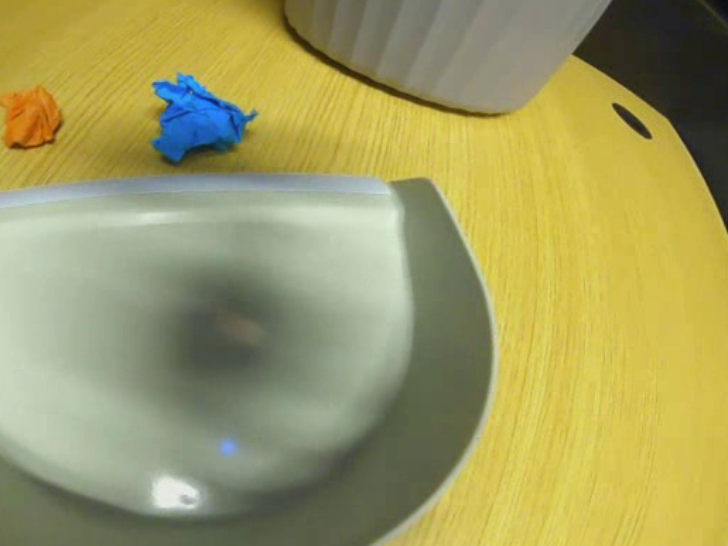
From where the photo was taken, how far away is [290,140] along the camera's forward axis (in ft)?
0.73

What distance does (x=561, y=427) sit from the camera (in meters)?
0.19

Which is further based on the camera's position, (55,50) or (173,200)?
(55,50)

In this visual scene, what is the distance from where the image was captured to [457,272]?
0.17 m

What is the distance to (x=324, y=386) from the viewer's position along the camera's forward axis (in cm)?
15.6

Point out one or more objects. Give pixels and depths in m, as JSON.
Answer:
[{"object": "dustpan", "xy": [184, 351], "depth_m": 0.146}, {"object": "orange paper wad", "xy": [31, 116], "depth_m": 0.165}, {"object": "blue paper wad", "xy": [195, 116], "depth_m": 0.186}]

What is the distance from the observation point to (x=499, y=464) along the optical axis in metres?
0.17

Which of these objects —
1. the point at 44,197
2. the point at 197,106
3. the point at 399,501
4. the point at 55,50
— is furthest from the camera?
the point at 55,50

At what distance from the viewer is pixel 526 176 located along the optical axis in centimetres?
27.3

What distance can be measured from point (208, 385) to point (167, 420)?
2.0cm

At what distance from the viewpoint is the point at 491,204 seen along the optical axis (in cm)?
24.5

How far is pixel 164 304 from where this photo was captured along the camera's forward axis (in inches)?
5.94

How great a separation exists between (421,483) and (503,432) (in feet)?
0.24

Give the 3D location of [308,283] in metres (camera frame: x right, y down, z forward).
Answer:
(-0.021, 0.005, 0.172)

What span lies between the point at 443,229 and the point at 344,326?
5.8 centimetres

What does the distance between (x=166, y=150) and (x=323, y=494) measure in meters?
0.17

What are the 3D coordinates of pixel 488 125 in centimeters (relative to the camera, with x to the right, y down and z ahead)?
(9.3, -11.3, 29.0)

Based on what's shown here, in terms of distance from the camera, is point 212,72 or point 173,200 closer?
point 173,200
